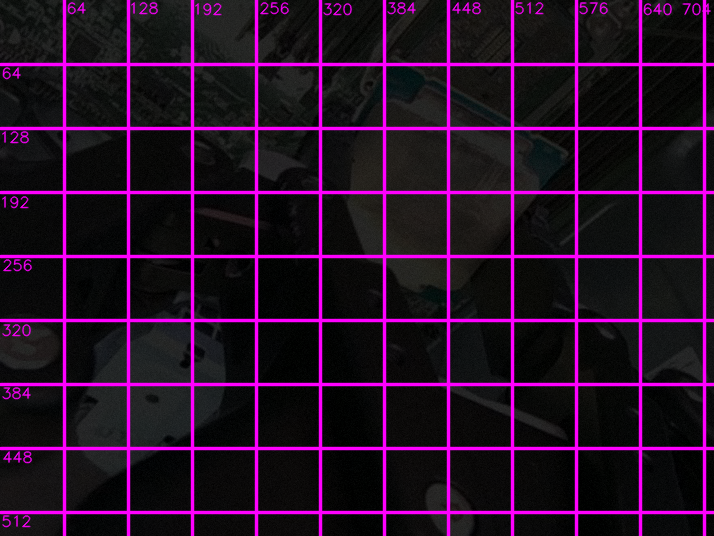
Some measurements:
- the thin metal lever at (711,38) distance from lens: 248 mm
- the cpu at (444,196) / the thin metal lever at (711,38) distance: 180 mm
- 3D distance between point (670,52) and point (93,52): 241 mm
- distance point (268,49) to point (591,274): 171 mm
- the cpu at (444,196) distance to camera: 143 mm
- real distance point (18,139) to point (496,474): 286 mm
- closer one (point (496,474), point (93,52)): point (496,474)
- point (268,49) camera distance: 266 mm
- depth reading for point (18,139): 293 mm
